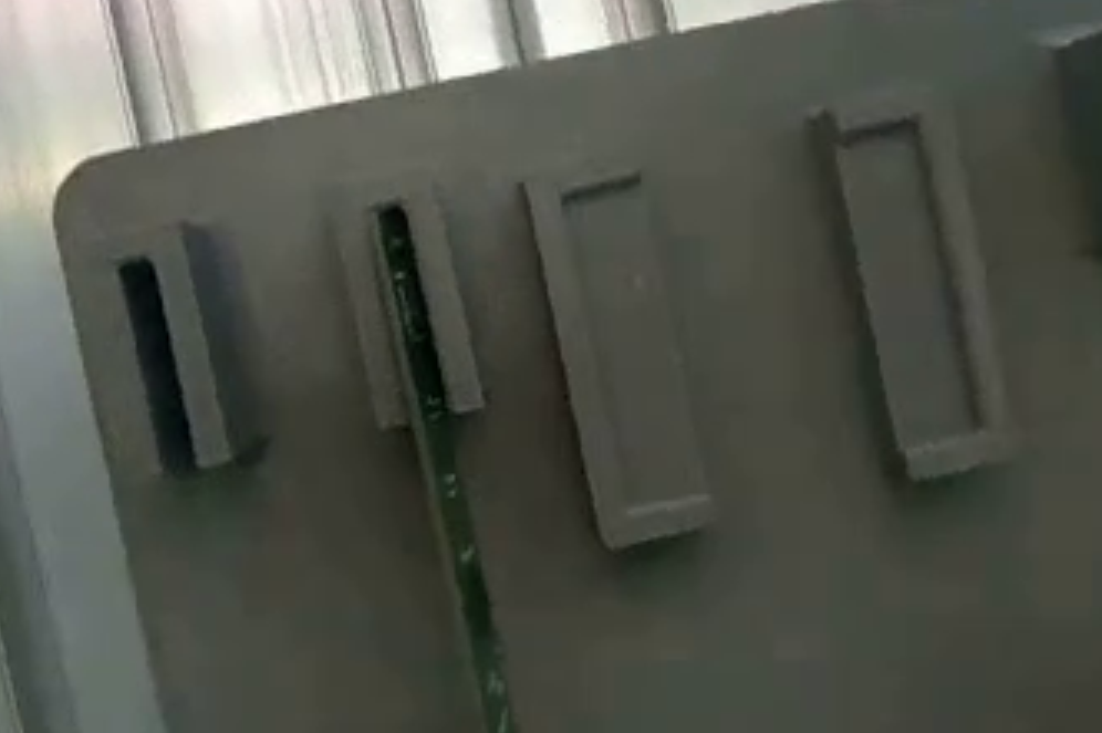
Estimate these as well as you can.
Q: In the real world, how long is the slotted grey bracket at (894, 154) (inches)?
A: approximately 2.3 inches
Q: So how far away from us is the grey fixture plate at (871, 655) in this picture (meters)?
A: approximately 0.210 meters
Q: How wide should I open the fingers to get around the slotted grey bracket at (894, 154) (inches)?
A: approximately 0.7 inches
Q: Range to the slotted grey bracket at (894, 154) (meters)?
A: approximately 0.200 meters
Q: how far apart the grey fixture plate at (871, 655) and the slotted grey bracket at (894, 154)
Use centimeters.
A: approximately 8.0 centimeters
